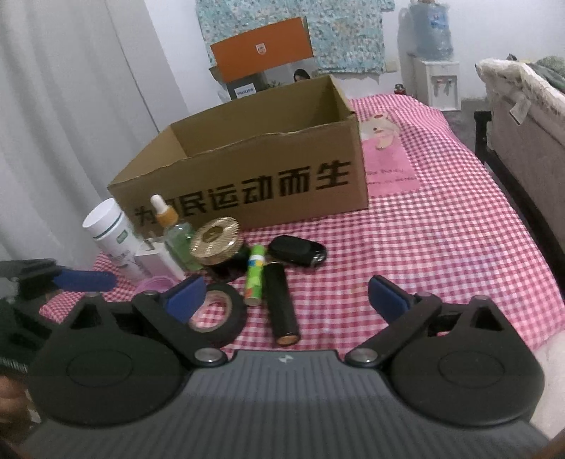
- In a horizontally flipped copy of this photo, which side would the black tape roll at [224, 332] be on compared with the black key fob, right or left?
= right
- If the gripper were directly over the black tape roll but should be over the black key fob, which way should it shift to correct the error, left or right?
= right
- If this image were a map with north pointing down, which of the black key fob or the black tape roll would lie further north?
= the black tape roll
